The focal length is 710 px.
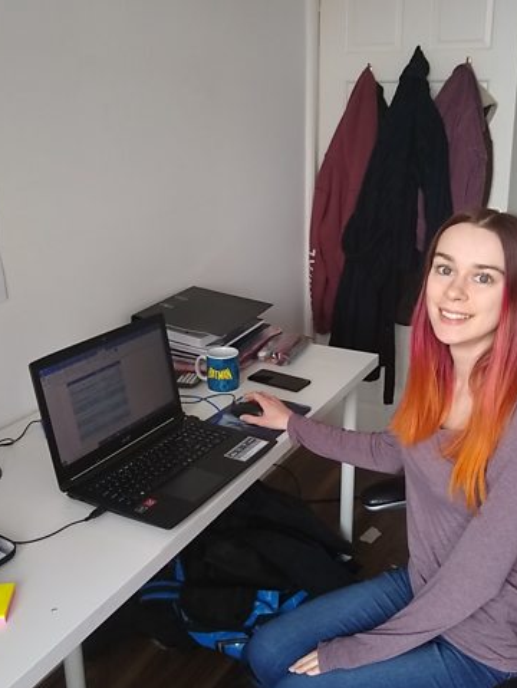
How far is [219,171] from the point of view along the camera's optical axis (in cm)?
218

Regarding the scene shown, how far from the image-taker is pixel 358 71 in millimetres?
2629

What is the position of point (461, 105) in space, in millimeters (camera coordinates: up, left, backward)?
(832, -710, -2463)

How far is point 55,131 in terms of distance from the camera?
158cm

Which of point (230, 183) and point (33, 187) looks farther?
point (230, 183)

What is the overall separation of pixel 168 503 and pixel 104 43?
108 centimetres

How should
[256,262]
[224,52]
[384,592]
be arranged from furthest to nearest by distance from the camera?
[256,262] > [224,52] > [384,592]

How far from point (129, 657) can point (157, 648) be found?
74 mm

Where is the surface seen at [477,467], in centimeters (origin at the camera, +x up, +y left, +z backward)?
(-20, -35, -113)

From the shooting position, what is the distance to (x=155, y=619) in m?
1.87

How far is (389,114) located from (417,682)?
6.45 feet

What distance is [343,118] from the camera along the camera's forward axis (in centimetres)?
260

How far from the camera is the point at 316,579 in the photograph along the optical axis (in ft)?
5.89

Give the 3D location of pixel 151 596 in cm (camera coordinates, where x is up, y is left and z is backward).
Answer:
(-65, 28, -187)

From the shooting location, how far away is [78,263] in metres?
1.71

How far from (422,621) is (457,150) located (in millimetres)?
1802

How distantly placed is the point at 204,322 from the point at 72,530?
2.57 ft

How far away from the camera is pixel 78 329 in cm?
175

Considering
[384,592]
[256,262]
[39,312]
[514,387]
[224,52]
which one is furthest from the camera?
[256,262]

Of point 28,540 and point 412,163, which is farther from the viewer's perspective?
point 412,163

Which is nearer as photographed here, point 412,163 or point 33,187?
point 33,187

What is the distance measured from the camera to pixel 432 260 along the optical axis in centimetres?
124

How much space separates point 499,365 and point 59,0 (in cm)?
119
